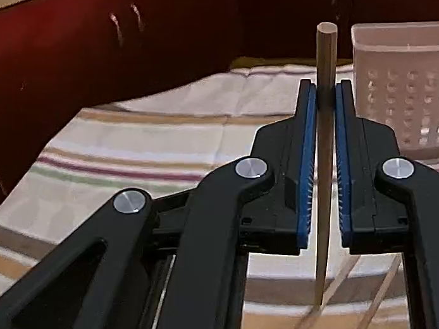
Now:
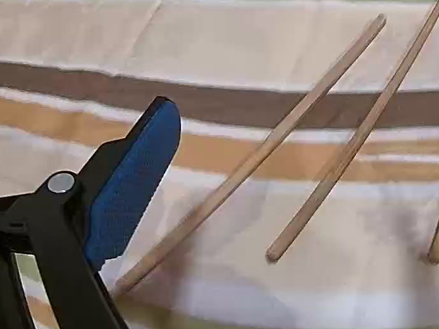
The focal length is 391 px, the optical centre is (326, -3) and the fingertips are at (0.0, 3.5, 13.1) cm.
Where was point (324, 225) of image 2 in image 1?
out of view
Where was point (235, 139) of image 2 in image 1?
[285, 315]
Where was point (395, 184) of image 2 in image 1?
out of view
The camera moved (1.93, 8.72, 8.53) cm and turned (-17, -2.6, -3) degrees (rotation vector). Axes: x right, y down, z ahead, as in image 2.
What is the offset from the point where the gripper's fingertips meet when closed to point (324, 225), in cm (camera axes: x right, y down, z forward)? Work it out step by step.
Match in image 1: out of view, so can't triangulate
Depth by eye ≈ 15.8 cm
Right of the camera ≈ -0.1 cm
Down from the camera ≈ 10.5 cm
Offset = (right, down, depth) - fingertips = (-0.1, 10.5, 15.8) - (0.0, 3.5, 13.1) = (-0.1, 7.0, 2.7) cm
Between the fingers? no
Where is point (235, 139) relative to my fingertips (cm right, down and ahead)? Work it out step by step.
Match in image 1: (285, 315)
Lens distortion: too large to triangulate
Depth by eye ≈ 19.9 cm
Right of the camera ≈ -5.0 cm
Down from the camera ≈ 7.8 cm
Offset = (right, down, depth) - fingertips = (-5.0, 7.8, 19.9) - (0.0, 3.5, 13.1) = (-5.0, 4.3, 6.8) cm
Between the fingers? no
